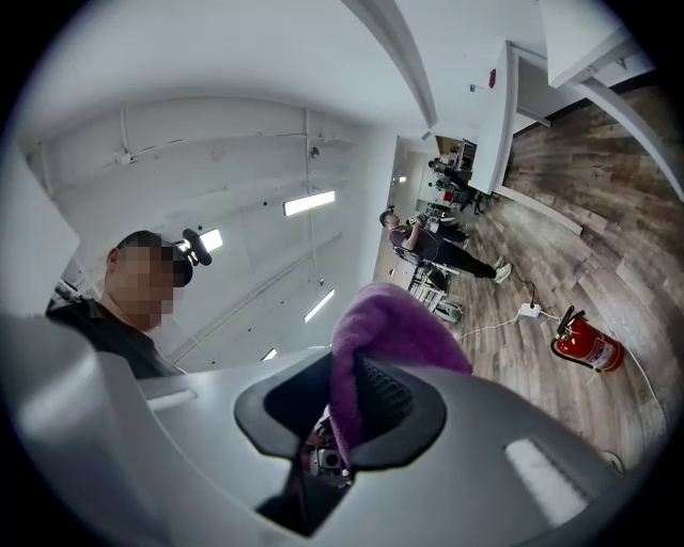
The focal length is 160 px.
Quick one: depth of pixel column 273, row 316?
368.5cm.
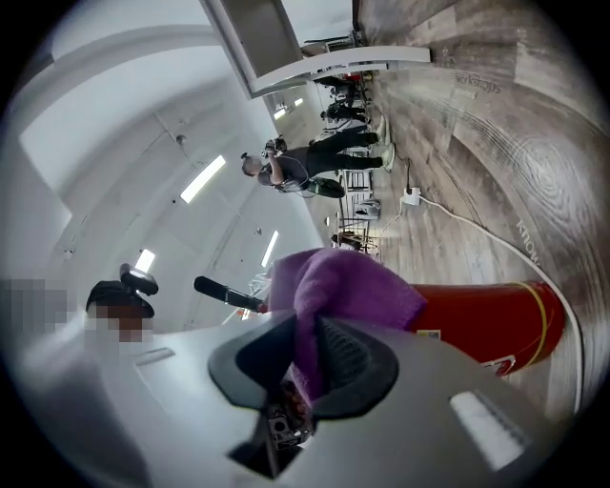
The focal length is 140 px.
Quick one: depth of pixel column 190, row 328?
226.5cm.
